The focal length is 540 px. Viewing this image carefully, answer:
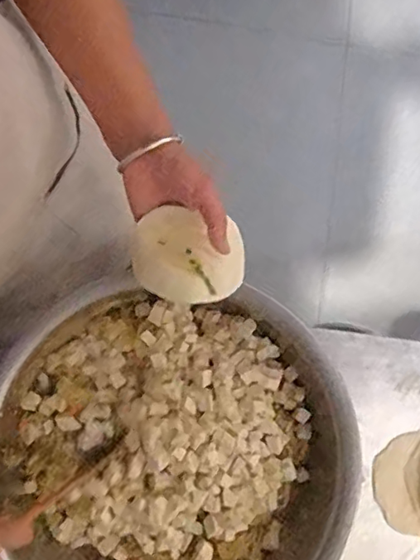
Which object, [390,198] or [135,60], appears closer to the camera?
[135,60]

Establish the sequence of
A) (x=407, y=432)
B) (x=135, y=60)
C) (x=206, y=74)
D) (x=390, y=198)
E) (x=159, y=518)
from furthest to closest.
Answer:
(x=206, y=74) → (x=390, y=198) → (x=407, y=432) → (x=159, y=518) → (x=135, y=60)

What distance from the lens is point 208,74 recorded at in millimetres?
1729

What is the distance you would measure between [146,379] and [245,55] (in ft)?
4.555

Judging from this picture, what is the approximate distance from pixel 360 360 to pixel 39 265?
0.417 metres

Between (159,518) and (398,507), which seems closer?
(159,518)

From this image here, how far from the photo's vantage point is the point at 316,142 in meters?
1.657

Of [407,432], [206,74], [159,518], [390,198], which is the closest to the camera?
[159,518]

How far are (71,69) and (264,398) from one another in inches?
15.40

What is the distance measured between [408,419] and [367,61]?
1.303 meters

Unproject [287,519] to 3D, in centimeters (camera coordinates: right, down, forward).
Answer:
(8.6, 26.4, 61.8)

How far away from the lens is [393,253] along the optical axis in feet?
5.176

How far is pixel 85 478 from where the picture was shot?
0.587m

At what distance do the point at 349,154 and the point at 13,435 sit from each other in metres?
1.315

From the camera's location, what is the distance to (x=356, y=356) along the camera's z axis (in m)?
0.705

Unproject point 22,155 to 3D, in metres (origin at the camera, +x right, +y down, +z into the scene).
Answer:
(-0.153, -0.102, 0.437)

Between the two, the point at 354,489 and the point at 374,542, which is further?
the point at 374,542

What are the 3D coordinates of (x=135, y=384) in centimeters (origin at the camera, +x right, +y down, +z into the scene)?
(-8.4, 11.7, 61.4)

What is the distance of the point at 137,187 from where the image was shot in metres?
0.496

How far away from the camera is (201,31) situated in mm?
1688

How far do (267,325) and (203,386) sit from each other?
0.098 m

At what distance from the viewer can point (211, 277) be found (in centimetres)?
51.6

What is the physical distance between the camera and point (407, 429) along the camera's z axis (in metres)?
0.698
